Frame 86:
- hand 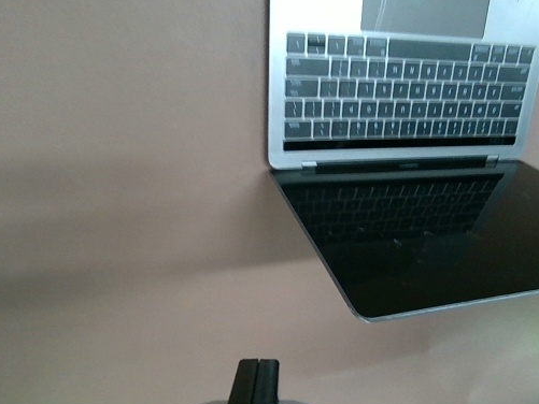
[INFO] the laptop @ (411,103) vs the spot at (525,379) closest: laptop @ (411,103)
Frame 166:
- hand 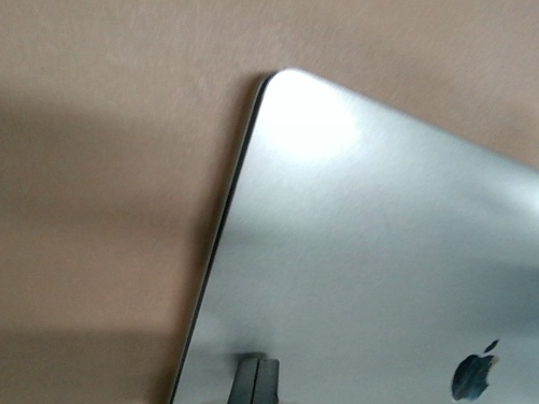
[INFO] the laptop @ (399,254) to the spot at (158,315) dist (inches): 4.1
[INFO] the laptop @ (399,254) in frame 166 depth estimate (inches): 7.1
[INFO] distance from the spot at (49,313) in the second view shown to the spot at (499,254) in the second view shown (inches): 7.8
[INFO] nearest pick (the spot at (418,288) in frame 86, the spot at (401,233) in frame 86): spot at (418,288) in frame 86
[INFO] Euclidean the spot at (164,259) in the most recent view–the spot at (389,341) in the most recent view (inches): 4.4
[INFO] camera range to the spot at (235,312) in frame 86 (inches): 17.4
